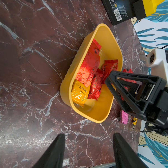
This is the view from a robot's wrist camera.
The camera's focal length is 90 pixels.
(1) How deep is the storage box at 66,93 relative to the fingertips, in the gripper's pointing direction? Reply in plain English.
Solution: The storage box at 66,93 lies ahead of the gripper tips, along the gripper axis, by 10.1 centimeters.
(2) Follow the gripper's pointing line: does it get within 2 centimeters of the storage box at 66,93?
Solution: nope
